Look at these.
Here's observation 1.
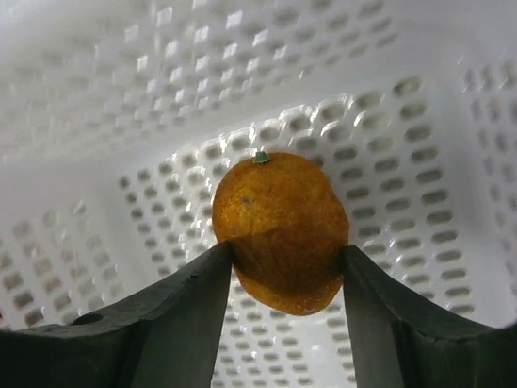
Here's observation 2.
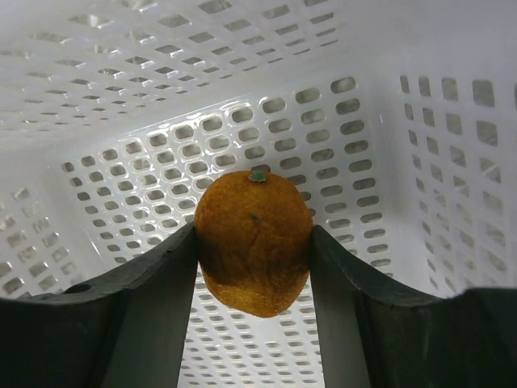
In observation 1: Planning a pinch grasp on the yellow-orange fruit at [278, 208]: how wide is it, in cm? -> Around 4.7 cm.
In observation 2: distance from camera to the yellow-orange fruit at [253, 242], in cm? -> Around 12.4 cm.
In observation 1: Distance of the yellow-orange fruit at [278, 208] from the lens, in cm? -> Around 13.1 cm.
